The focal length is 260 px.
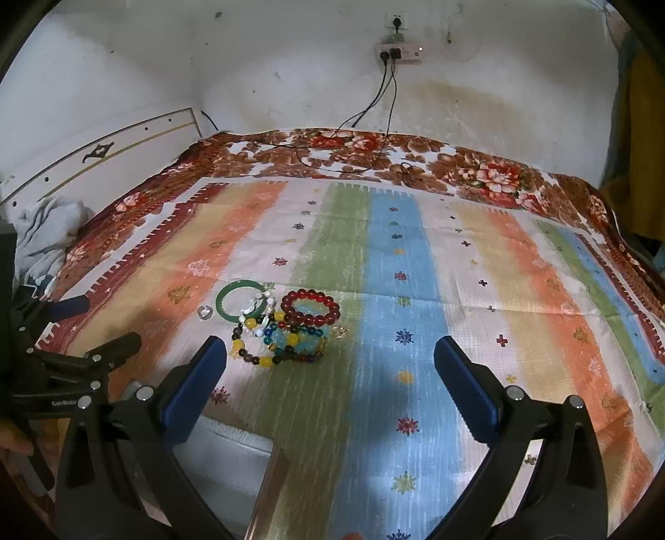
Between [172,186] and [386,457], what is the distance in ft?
2.842

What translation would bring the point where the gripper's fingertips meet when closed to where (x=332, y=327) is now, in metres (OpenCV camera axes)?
(-0.001, 0.036, 0.182)

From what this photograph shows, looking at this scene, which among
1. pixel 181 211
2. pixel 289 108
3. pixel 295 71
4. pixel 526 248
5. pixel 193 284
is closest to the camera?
pixel 193 284

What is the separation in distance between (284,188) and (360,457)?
2.042ft

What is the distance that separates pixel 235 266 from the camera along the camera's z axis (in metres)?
0.395

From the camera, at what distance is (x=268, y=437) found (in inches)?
7.83

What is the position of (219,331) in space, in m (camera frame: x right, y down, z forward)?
(-0.143, 0.079, 0.293)

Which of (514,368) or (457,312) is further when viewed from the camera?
(457,312)

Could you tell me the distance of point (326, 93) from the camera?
89.0 centimetres

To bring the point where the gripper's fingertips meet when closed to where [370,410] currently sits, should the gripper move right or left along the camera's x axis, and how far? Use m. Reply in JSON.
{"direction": "right", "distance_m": 0.037}

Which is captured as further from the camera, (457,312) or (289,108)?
(289,108)

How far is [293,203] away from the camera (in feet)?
1.906

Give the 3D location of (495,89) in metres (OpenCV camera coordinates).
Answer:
(0.665, -0.734, 0.687)

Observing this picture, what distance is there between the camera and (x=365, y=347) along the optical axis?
28.7 cm

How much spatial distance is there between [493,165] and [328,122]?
69.4cm

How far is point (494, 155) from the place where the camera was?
85.0 centimetres

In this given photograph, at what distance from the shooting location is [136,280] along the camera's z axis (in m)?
0.355

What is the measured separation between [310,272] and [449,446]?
30.4 centimetres

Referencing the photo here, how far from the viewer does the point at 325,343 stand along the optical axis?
0.291 m

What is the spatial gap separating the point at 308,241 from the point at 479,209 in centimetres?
49.2

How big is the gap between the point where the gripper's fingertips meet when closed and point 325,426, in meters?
0.141

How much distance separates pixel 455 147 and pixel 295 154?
2.033 feet

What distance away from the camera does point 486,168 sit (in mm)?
762

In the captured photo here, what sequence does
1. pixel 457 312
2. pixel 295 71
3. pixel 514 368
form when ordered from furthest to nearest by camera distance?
pixel 295 71 > pixel 457 312 > pixel 514 368

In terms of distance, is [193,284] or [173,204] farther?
[173,204]

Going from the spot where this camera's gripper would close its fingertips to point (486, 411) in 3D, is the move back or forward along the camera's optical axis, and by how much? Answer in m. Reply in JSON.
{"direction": "back", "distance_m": 0.068}

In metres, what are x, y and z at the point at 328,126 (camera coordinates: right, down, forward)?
(-0.018, -0.615, 0.983)
